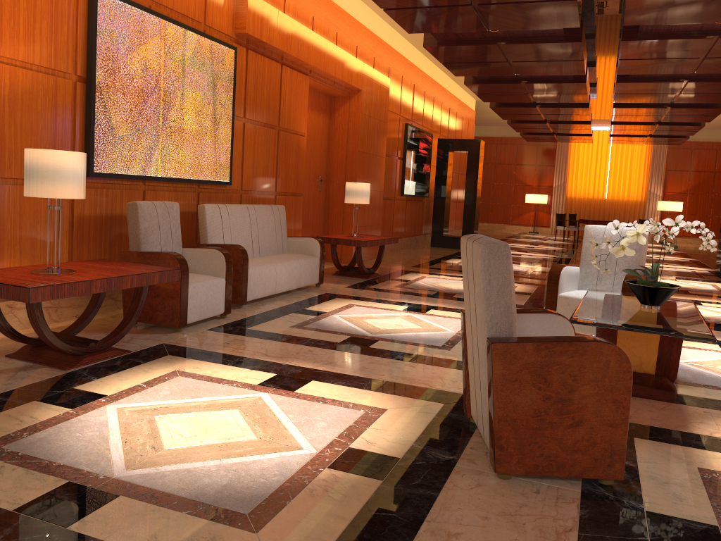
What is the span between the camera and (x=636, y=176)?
76.4 ft

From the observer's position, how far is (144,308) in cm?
475

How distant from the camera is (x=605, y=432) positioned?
2.47m

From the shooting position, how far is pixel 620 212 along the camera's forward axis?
2355 centimetres

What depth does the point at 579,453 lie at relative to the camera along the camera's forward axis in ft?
8.12

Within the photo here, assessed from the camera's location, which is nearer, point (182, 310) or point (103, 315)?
point (182, 310)

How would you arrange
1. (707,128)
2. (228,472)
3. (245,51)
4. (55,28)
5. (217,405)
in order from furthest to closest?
1. (707,128)
2. (245,51)
3. (55,28)
4. (217,405)
5. (228,472)

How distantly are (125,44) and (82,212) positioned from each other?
141cm

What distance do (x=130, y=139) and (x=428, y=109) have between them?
9626 millimetres

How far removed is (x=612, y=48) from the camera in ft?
39.1

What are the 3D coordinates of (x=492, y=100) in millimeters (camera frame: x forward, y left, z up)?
(13340, -2823, 3102)

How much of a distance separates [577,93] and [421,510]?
1114 cm

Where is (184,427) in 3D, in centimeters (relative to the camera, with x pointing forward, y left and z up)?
(288, 81, -84)

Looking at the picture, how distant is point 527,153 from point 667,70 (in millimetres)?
15329

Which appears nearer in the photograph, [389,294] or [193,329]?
[193,329]

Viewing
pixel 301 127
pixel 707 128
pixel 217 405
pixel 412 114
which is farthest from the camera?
pixel 707 128

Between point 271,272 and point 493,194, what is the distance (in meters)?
20.3

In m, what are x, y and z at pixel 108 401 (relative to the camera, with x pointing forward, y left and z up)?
(3.15, 1.27, -0.79)

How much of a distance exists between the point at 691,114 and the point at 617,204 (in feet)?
33.7

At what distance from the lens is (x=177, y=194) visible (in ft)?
19.5

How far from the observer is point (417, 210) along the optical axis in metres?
13.8

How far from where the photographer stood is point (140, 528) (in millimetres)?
2020

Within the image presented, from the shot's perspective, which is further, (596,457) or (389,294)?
(389,294)
